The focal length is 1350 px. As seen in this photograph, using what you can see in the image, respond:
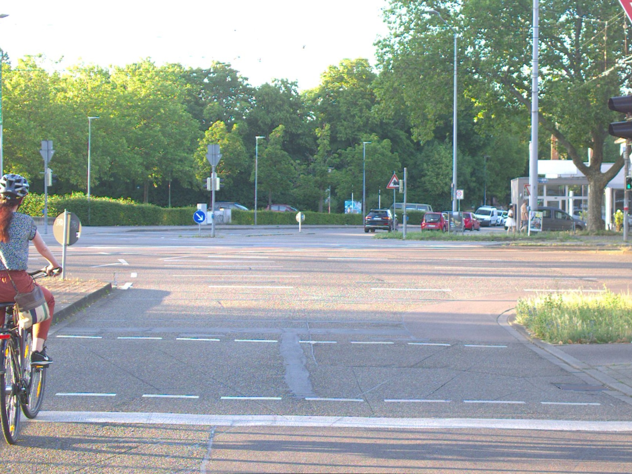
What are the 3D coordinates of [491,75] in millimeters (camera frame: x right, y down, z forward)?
(8280, -7566, 63916)

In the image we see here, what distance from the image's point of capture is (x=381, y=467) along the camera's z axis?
845 cm

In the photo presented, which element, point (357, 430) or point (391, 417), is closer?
point (357, 430)

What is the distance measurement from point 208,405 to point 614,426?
10.6 ft

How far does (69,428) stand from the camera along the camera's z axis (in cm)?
959

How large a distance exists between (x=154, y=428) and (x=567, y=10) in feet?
186

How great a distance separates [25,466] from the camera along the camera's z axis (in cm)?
826

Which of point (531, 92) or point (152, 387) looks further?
point (531, 92)

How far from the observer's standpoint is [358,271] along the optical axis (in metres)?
29.8

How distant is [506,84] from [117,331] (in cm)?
4919

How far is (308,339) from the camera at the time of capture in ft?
53.4

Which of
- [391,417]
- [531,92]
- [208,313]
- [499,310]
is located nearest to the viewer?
[391,417]

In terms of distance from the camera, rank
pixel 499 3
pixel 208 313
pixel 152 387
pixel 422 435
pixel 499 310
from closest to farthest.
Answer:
pixel 422 435, pixel 152 387, pixel 208 313, pixel 499 310, pixel 499 3

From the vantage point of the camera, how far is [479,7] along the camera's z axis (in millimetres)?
64171

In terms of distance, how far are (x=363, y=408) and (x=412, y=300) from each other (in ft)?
39.7

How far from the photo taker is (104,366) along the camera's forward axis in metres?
13.2

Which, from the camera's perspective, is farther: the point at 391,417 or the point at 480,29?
the point at 480,29

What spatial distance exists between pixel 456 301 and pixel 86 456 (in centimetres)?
1511

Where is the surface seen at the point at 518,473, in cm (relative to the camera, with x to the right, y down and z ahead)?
(125, 144, 834)

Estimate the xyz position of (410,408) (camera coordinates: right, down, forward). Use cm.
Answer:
(78, 140, 1113)

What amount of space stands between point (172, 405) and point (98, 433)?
4.97 feet

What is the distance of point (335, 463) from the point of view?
858 cm

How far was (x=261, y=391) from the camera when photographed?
11968 mm
